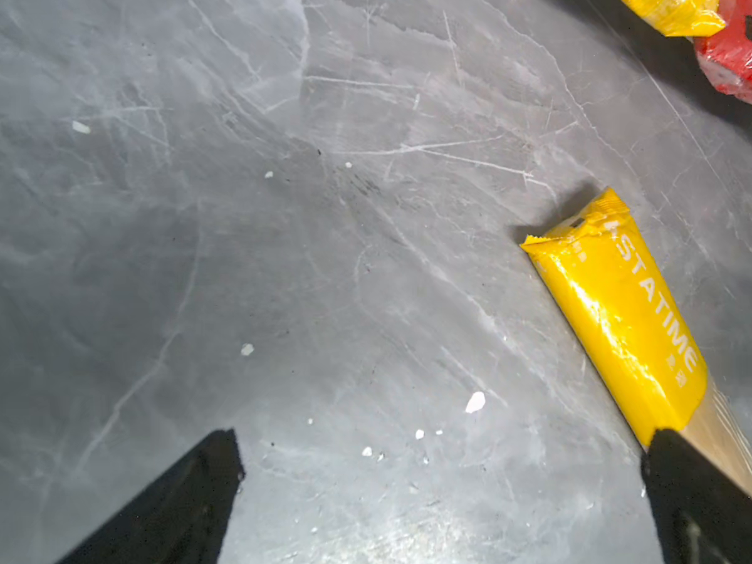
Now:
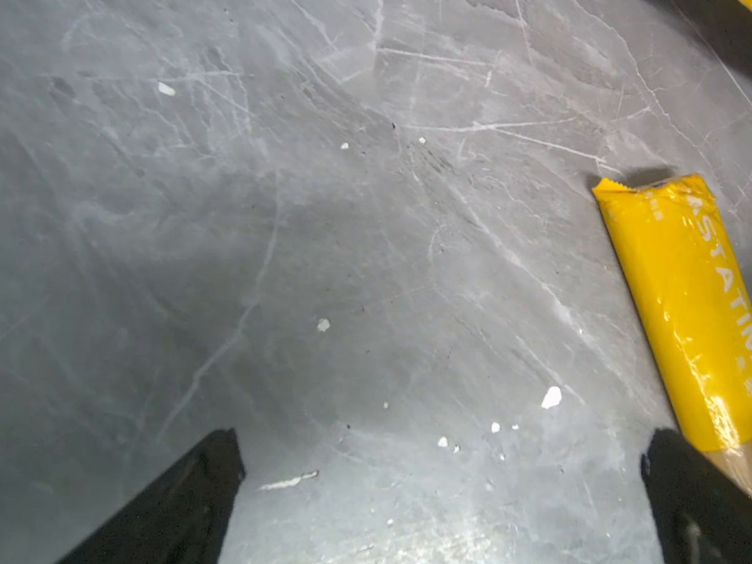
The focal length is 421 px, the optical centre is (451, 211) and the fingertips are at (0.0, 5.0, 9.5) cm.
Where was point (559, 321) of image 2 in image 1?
[483, 330]
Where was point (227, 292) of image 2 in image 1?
[147, 324]
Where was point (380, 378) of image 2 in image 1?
[304, 396]
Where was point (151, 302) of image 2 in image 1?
[68, 338]
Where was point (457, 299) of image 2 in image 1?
[383, 316]
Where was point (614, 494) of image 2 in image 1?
[534, 487]
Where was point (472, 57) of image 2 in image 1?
[400, 80]
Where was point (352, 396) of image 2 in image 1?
[276, 415]
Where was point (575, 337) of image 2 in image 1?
[499, 344]
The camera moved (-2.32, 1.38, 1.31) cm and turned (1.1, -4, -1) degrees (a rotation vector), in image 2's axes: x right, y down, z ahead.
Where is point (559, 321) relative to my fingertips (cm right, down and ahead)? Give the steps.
Match in image 1: (483, 330)
Lens distortion: small
Corrected for the turn = (483, 330) rotated by (-1.1, 4, 1) degrees = (511, 341)
Parallax in x = 511 - 559 = -48 px
Pixels from centre = 511 - 451 = 60 px
Depth = (focal length × move right - pixels from centre × move ahead) / parallax = (421 × (-2.32) - 60 × 1.31) / (-48) = (-976.72 - 78.6) / (-48) = -1055.32 / (-48) = 22.0 cm
Right of the camera ≈ 5.7 cm
Down from the camera ≈ 5.4 cm
From the fingertips = (right, down, depth) - fingertips = (5.7, 5.4, 22.0) - (0.0, 5.0, 9.5) = (5.7, 0.4, 12.5) cm
Would the fingertips close on that exact spot? no
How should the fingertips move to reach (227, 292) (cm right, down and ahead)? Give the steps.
Match in image 1: (147, 324)
Lens distortion: small
Corrected for the turn = (147, 324) rotated by (-1.1, 4, 1) degrees = (186, 322)
Parallax in x = 186 - 227 = -41 px
Pixels from centre = 186 - 451 = -265 px
Depth = (focal length × move right - pixels from centre × move ahead) / parallax = (421 × (-2.32) - (-265) × 1.31) / (-41) = (-976.72 - (-347.15)) / (-41) = -629.57 / (-41) = 15.4 cm
Right of the camera ≈ -8.2 cm
Down from the camera ≈ 2.8 cm
From the fingertips = (right, down, depth) - fingertips = (-8.2, 2.8, 15.4) - (0.0, 5.0, 9.5) = (-8.2, -2.2, 5.9) cm
Would the fingertips close on that exact spot? no
